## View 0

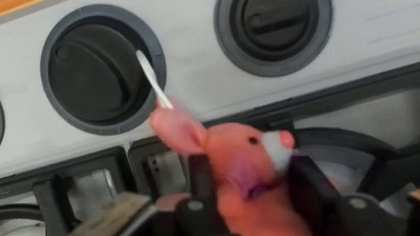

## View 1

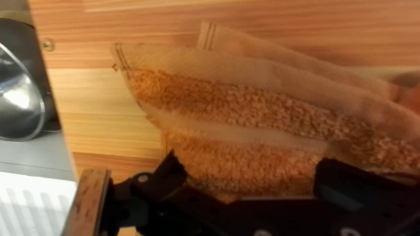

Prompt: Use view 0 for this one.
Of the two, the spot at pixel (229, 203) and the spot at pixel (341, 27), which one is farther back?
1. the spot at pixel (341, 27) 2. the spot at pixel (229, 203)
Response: 1. the spot at pixel (341, 27)

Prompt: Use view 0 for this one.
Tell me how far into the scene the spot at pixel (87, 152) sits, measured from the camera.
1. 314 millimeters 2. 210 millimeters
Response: 2. 210 millimeters

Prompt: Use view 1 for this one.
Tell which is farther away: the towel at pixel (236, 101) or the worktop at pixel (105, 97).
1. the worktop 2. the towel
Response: 1. the worktop

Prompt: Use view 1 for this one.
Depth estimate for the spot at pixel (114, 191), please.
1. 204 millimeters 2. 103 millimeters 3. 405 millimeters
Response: 2. 103 millimeters

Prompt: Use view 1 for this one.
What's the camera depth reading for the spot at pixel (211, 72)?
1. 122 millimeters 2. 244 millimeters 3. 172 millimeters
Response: 1. 122 millimeters

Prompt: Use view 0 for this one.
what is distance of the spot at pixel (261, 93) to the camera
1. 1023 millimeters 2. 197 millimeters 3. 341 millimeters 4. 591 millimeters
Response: 2. 197 millimeters

